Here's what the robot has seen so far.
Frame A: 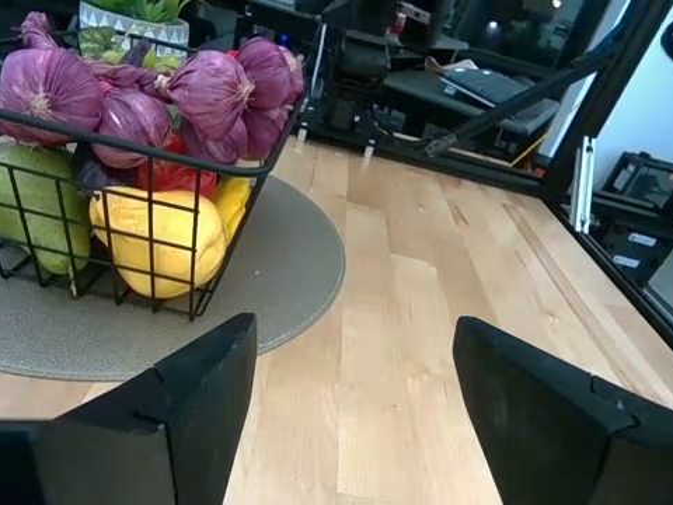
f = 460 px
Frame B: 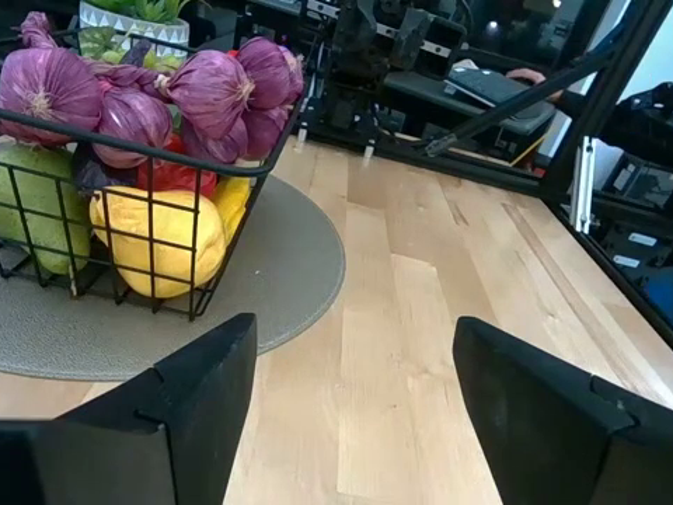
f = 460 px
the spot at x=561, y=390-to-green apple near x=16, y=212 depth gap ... 212 mm
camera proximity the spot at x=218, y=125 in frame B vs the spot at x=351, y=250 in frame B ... the spot at x=218, y=125 in frame B
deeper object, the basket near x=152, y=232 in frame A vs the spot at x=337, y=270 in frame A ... the spot at x=337, y=270 in frame A
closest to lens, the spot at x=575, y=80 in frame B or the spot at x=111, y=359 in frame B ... the spot at x=111, y=359 in frame B
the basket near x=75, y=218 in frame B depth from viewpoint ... 285 mm
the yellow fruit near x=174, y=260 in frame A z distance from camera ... 290 mm
